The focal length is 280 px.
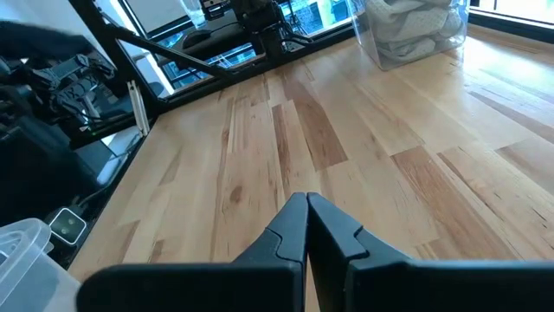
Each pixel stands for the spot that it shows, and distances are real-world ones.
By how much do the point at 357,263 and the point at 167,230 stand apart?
1.177 ft

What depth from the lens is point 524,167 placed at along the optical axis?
0.835 ft

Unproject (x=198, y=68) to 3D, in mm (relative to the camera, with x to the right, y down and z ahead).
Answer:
(-214, -226, 708)

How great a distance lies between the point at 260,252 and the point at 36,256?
17.2 centimetres

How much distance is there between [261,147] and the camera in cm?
44.5

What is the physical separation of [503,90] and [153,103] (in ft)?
2.443

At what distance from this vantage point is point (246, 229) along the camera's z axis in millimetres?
318

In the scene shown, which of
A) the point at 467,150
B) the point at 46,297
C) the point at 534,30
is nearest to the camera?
the point at 46,297

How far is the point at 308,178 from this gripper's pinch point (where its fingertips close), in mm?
242

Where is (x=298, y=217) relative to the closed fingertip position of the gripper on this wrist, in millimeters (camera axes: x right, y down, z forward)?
(-6, -1, -28)

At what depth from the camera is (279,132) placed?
1.523 feet

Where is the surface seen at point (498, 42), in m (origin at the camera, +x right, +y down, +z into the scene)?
(0.341, -0.182, 0.439)

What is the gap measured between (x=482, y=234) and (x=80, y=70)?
1018mm

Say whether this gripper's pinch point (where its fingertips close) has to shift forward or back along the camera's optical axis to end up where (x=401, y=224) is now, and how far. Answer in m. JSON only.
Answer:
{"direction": "forward", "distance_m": 0.145}

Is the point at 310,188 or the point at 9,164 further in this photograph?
the point at 9,164

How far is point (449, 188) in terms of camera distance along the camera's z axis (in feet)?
0.871

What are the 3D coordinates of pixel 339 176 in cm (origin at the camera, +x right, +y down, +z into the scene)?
(6.7, 2.3, 33.2)

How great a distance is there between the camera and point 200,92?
75.1cm

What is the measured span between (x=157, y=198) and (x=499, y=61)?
0.545 meters

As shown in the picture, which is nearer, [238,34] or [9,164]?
[9,164]

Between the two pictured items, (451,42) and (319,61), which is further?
(319,61)

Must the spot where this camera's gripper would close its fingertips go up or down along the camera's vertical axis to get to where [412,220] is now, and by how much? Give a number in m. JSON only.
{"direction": "down", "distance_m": 0.039}

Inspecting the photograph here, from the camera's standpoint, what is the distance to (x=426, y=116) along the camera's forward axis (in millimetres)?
360

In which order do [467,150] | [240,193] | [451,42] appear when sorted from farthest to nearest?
1. [451,42]
2. [240,193]
3. [467,150]

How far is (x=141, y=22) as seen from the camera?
3.090 m

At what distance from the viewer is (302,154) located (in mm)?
392

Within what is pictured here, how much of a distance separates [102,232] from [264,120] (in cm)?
31.5
